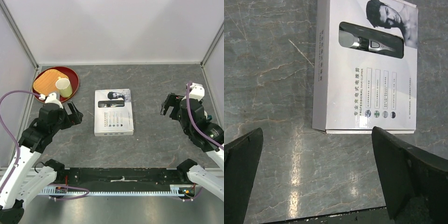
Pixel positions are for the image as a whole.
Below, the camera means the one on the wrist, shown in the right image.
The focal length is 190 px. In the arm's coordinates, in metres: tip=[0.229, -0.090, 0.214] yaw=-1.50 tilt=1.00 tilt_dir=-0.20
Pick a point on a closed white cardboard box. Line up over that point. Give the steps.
Closed white cardboard box: pixel (365, 64)
Spot straight below the gripper: (274, 126)
Offset right in the image ≈ 0.152 m
Offset up in the image ≈ 0.111 m
Image right, in the arm's axes = (cos(yaw), sin(yaw)) = (cos(-1.50), sin(-1.50)) = (0.071, -0.997)
Image up, in the arm's axes = (-sin(yaw), cos(yaw)) = (0.997, 0.071)
Move = offset right × image right + offset up × image up = 0.152 × (0.071, -0.997) + 0.111 × (0.997, 0.071) = (0.121, -0.144) m
New position = tip + move = (0.229, -0.090) + (0.121, -0.144) = (0.350, -0.234) m
Length of the move = √(0.121² + (-0.144)²) = 0.188 m
Already lined up (within 0.02 m)? 0.188 ≥ 0.02, so no
